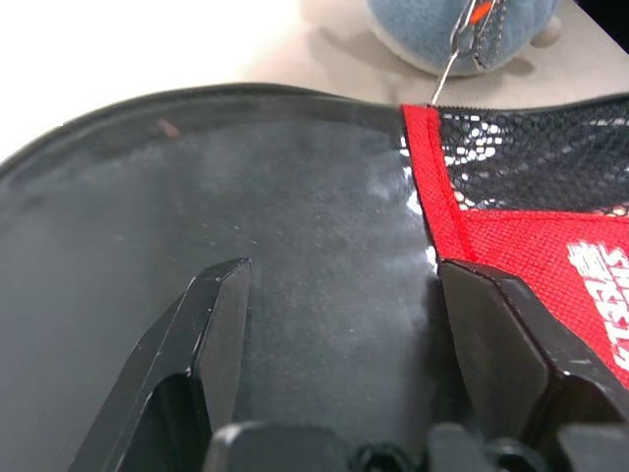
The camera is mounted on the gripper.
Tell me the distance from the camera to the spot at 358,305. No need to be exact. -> 4 in
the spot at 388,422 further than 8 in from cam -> no
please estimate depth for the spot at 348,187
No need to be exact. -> 5 in
